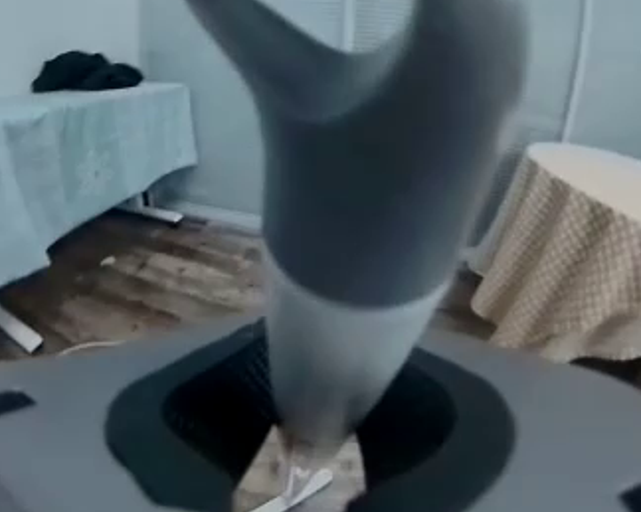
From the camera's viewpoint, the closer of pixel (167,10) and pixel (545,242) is pixel (545,242).
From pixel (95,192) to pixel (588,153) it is 71.5 in.
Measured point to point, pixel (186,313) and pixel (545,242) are 46.2 in apart.
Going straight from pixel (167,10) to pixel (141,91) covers 19.7 in.
